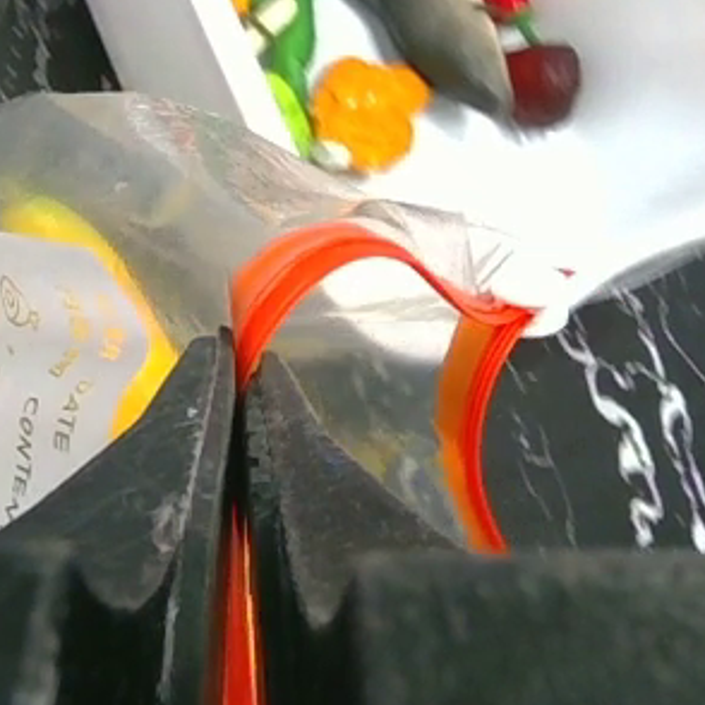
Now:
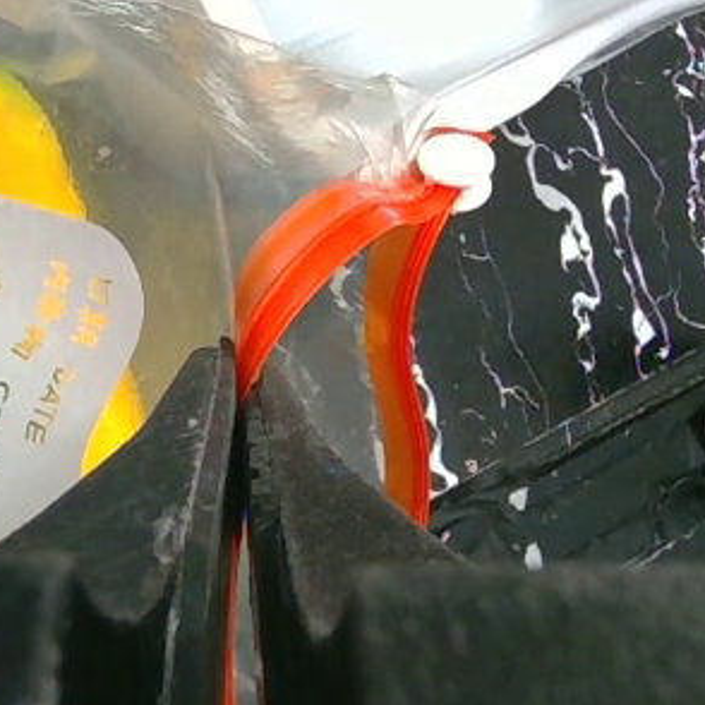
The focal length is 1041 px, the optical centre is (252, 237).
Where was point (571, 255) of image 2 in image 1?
[631, 466]
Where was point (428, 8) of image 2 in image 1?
[495, 235]
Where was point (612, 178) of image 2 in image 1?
[671, 396]
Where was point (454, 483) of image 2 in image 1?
hidden
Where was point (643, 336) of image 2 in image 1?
out of view
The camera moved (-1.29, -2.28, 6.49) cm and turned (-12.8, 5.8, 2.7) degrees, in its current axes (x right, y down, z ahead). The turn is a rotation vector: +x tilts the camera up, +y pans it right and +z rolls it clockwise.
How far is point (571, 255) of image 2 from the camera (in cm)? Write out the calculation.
In image 1: (631, 466)
Lens distortion: small
Without the rotation = (631, 466) rotated by (12.8, -5.8, -2.7) degrees = (513, 212)
Disparity in x = 513 − 571 = -58 px
Pixels from centre = 513 − 252 = 261 px
Depth = (focal length × move right − pixels from centre × move ahead) ÷ disparity = (1041 × (-1.29) − 261 × 6.49) ÷ (-58) = (-1342.89 − 1693.89) ÷ (-58) = -3036.78 ÷ (-58) = 52.4 cm
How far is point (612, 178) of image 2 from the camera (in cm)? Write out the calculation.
In image 1: (671, 396)
Lens distortion: small
Without the rotation = (671, 396) rotated by (12.8, -5.8, -2.7) degrees = (552, 144)
Disparity in x = 552 − 612 = -60 px
Pixels from centre = 552 − 252 = 300 px
Depth = (focal length × move right − pixels from centre × move ahead) ÷ disparity = (1041 × (-1.29) − 300 × 6.49) ÷ (-60) = (-1342.89 − 1947) ÷ (-60) = -3289.89 ÷ (-60) = 54.8 cm
